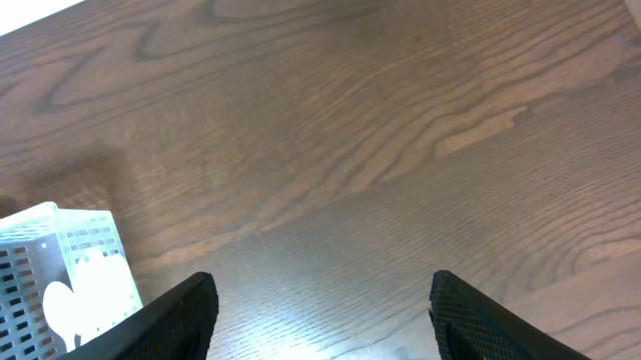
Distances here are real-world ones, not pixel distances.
Now find how far point x=338, y=18 is from point x=438, y=286. Use a full sentence.
Measured point to point, point x=438, y=286 and point x=338, y=18 are 370 mm apart.
quick q: point x=89, y=69 farther from cam than point x=438, y=286? Answer yes or no.
Yes
Report the depth value at point x=338, y=18. Use a full sentence.
The z-distance from the camera to point x=338, y=18 is 387 mm.
